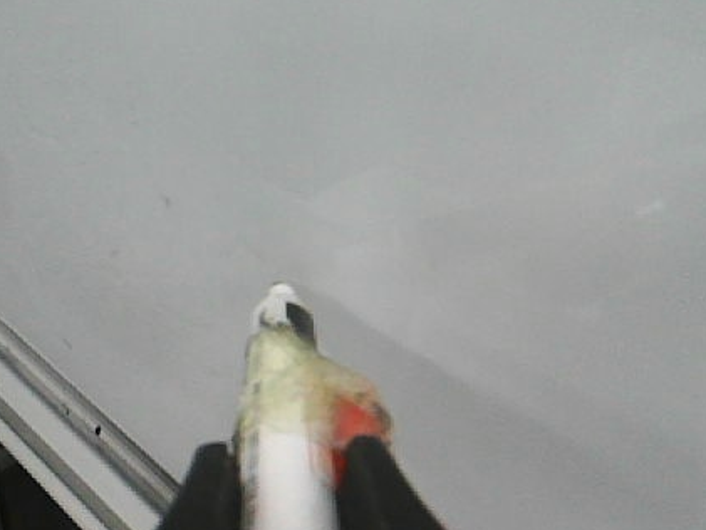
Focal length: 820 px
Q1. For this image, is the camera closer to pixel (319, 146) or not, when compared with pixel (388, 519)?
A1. no

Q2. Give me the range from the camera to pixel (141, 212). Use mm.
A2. 252 mm

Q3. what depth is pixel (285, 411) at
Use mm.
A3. 126 mm

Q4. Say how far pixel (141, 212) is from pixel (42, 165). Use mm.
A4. 57 mm

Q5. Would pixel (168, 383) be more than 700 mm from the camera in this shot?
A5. no

